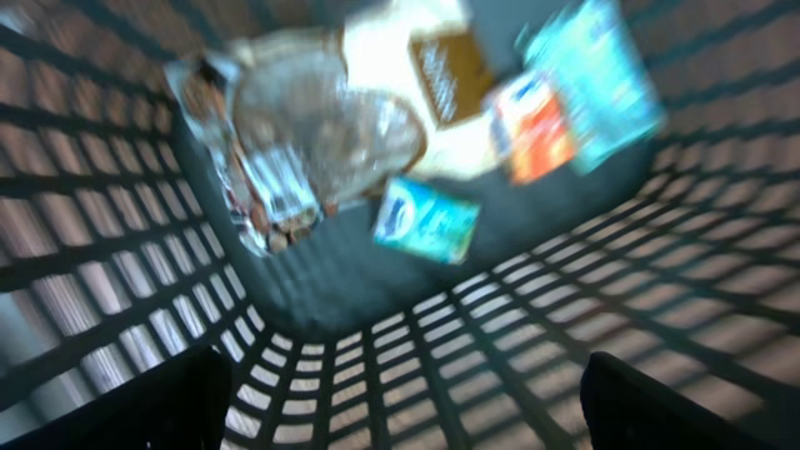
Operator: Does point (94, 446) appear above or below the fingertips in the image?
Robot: Below
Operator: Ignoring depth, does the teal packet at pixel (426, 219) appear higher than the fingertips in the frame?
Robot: Yes
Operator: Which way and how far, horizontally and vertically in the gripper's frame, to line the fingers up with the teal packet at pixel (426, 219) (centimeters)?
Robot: Right by 2.0 cm, then down by 6.0 cm
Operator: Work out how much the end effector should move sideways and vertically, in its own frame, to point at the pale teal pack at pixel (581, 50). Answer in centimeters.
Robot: Right by 13.9 cm, then up by 5.7 cm
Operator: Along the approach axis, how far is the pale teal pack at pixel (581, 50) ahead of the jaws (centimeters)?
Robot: 26.8 cm
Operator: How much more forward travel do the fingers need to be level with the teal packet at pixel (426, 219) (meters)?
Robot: 0.211 m
